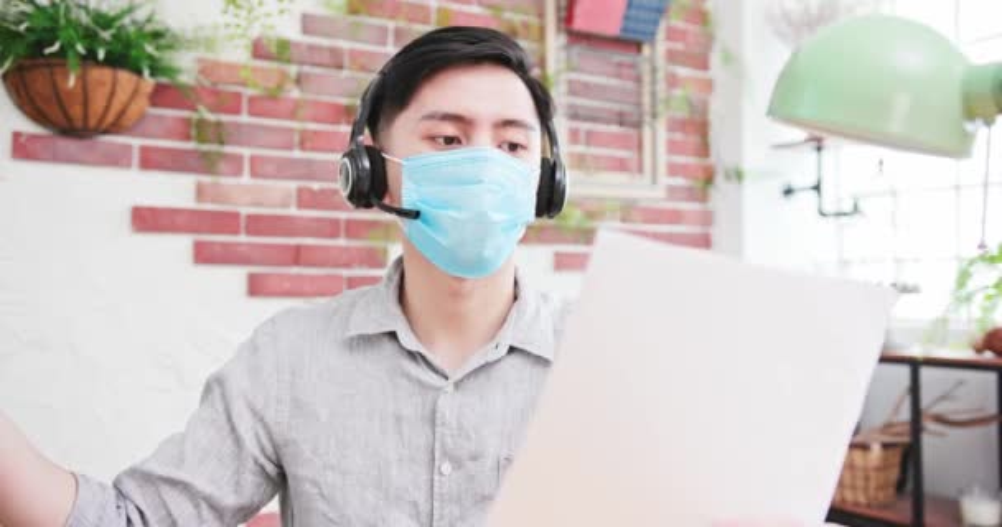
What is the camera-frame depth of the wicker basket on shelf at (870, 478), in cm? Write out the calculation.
Edge pixels: (833, 502), (906, 443)
Physical size across the line of sight ≈ 26.7 cm
Size in pixels = √((906 - 833)² + (502 - 443)²) = 94 px
Focal length ≈ 860 px
Distance = focal length · physical size / size in pixels = 860 · 26.7 / 94 = 244.3 cm
